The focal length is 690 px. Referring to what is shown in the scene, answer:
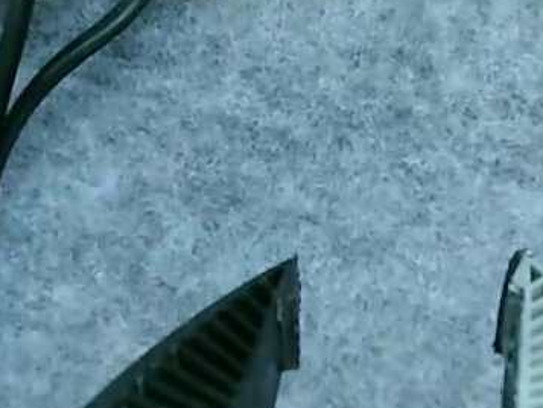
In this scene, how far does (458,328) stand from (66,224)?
85 mm

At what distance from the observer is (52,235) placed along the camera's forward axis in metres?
0.15

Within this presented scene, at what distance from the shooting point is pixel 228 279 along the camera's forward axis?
14.5 cm

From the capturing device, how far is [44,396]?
149mm

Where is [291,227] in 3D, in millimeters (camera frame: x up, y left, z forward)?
(-5, -4, 143)

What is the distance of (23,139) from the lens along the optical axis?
0.15 m

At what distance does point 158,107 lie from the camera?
0.15m

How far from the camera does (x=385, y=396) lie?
0.14 m

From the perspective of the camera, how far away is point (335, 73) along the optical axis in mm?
143

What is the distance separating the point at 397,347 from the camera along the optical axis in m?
0.14

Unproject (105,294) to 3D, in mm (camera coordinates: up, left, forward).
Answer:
(-19, 34, 148)

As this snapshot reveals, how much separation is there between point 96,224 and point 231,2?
0.181 ft

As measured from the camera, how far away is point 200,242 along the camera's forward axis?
14.6 cm

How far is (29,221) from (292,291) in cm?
6.2

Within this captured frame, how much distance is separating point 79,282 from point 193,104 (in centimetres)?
4.4

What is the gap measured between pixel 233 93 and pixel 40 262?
5.4cm

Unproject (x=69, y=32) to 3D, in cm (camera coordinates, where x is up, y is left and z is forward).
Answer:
(3.7, 4.3, 15.2)

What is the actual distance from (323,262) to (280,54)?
0.04 metres
